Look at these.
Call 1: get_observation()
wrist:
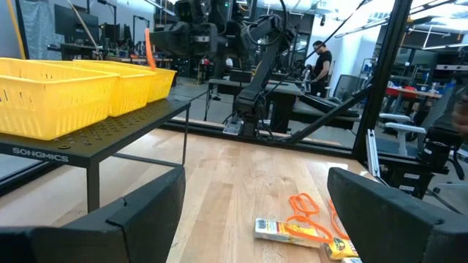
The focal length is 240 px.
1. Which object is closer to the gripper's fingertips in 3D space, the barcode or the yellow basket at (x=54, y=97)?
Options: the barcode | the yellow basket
the yellow basket
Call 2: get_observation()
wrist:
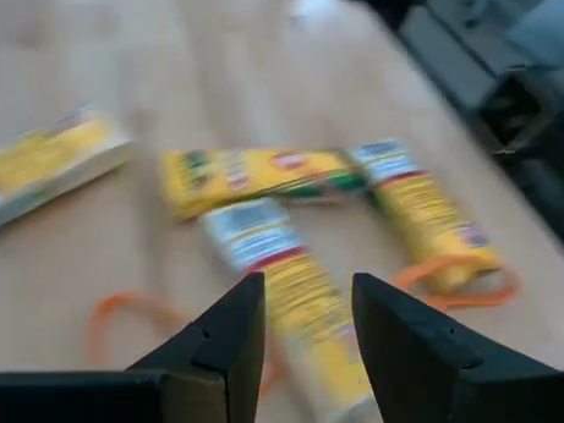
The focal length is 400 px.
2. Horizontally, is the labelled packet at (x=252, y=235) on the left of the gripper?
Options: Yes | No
Yes
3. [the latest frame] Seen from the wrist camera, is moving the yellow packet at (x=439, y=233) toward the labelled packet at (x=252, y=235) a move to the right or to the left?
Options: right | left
left
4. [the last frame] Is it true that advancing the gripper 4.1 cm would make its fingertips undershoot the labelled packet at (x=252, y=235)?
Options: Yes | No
Yes
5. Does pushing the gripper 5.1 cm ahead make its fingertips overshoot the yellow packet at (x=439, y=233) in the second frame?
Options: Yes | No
No
